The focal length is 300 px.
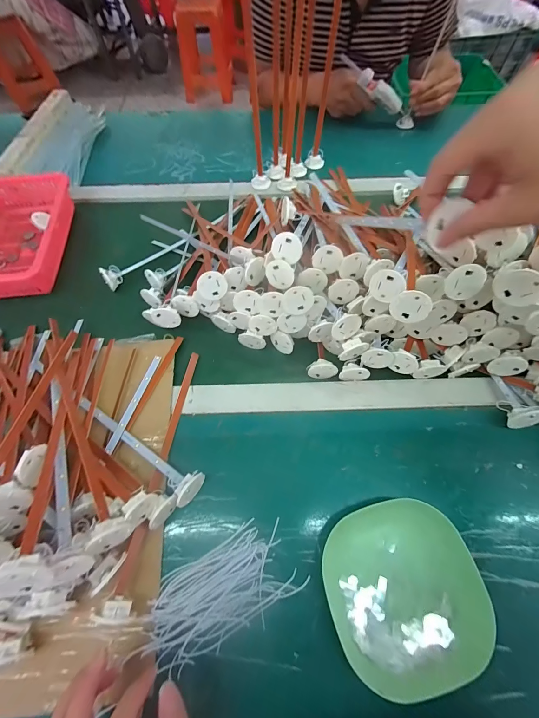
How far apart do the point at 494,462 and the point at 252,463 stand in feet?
0.941

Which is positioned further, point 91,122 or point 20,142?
point 91,122

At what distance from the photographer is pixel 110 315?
0.473m

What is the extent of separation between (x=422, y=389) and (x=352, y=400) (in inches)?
3.78

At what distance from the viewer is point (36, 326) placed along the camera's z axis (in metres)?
0.453

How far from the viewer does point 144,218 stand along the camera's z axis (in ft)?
1.757

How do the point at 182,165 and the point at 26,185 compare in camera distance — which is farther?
the point at 182,165

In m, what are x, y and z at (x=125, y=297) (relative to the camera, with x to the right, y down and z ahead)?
(-0.237, -0.100, 0.488)

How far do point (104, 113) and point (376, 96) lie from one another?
657 millimetres

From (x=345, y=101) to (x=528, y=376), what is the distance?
27.93 inches

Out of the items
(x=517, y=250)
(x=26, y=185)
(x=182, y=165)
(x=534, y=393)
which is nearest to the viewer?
(x=517, y=250)

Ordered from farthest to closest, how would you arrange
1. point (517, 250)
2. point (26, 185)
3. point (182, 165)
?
point (182, 165)
point (26, 185)
point (517, 250)

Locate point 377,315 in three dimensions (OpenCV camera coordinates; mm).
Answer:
(136, -54, 373)

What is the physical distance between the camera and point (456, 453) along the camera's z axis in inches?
13.93

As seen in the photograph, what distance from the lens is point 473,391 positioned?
386 mm

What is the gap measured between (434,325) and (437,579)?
0.275m

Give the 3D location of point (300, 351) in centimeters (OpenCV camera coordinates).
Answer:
(4.4, -1.0, 42.8)

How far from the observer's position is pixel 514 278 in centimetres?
27.9

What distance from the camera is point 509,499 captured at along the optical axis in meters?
0.338

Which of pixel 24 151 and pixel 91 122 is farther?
pixel 91 122

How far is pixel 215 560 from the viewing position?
1.016ft

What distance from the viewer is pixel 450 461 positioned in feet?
1.152

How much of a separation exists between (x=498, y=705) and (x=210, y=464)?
340 millimetres
